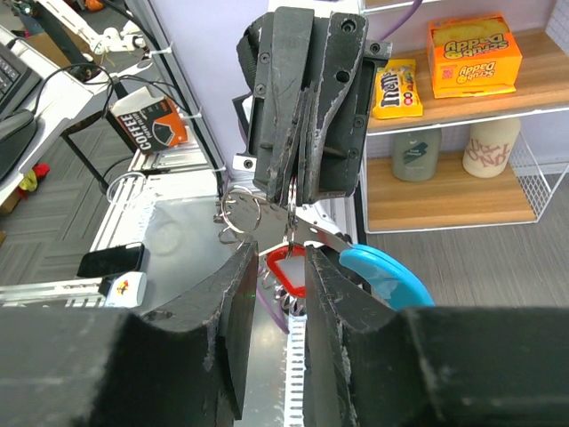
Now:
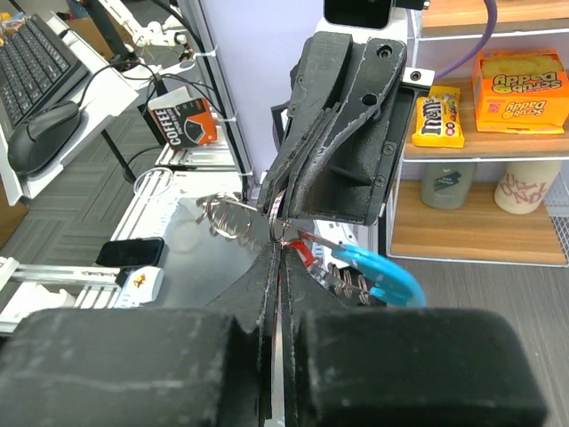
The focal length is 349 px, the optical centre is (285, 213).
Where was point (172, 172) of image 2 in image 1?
[146, 176]
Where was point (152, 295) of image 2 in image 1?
[137, 300]
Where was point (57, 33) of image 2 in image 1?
[4, 44]
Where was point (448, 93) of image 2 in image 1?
[404, 65]
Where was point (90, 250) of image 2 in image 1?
[74, 268]
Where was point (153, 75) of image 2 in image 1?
[110, 77]
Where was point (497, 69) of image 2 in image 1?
[447, 37]
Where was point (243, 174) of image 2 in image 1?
[216, 170]
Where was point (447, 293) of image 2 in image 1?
[427, 261]
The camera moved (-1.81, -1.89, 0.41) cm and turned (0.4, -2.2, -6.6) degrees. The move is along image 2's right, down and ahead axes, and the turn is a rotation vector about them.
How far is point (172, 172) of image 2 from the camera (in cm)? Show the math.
In image 1: (146, 176)
Lens distortion: small
With the camera's turn undone = (146, 176) rotated by (-0.4, 2.2, 6.6) degrees = (166, 164)
Disparity in y = 164 − 172 = -8 px, too small to triangulate
Depth by eye ≈ 90.9 cm
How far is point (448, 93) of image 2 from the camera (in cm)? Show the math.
In image 1: (404, 65)
Lens distortion: small
With the camera's turn undone = (404, 65) rotated by (-0.4, 2.2, 6.6) degrees = (435, 81)
Disparity in x = 435 − 448 = -13 px
Pixels from centre = 435 − 285 = 150 px
Depth = (focal length × move right − pixels from centre × move ahead) ÷ disparity = (349 × (-1.81) − 150 × 0.41) ÷ (-13) = (-631.69 − 61.5) ÷ (-13) = -693.19 ÷ (-13) = 53.3 cm
